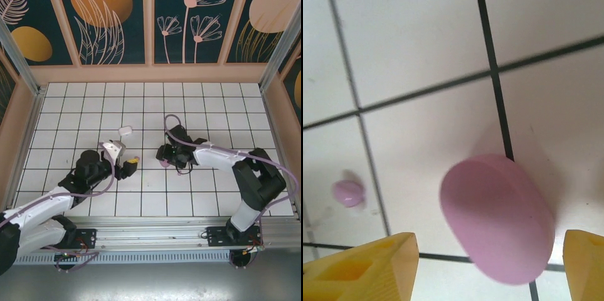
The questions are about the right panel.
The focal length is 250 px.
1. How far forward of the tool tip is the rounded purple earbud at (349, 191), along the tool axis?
7.0cm
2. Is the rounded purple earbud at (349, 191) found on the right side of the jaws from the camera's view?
nope
